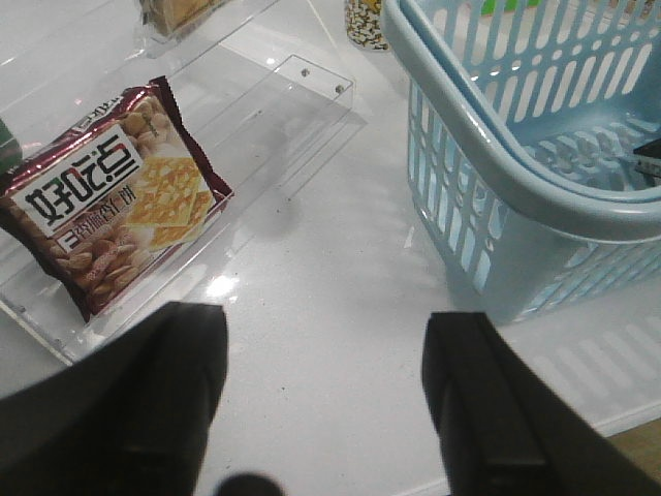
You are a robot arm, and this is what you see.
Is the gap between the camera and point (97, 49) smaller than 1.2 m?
Yep.
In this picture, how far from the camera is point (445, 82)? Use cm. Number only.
26.2
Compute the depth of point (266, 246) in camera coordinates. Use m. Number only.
0.427
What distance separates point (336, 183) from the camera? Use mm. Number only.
466
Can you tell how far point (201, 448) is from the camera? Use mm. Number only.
92
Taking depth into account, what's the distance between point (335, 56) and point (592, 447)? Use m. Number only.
0.550
